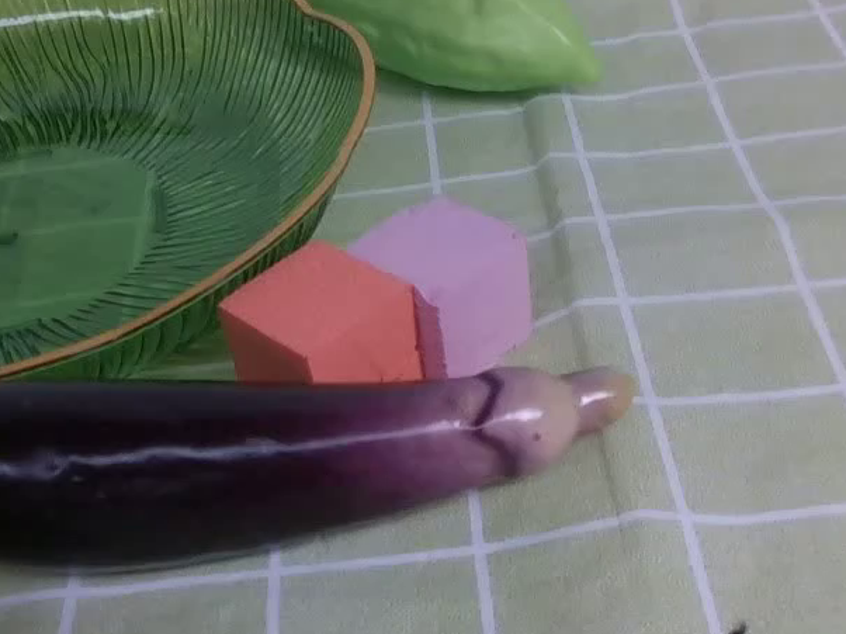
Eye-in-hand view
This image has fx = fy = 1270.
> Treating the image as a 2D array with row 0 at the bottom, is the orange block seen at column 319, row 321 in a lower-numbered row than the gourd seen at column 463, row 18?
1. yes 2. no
1
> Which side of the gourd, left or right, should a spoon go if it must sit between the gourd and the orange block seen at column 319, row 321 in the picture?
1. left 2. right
1
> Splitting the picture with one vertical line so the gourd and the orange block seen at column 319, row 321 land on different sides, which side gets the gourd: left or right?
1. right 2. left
1
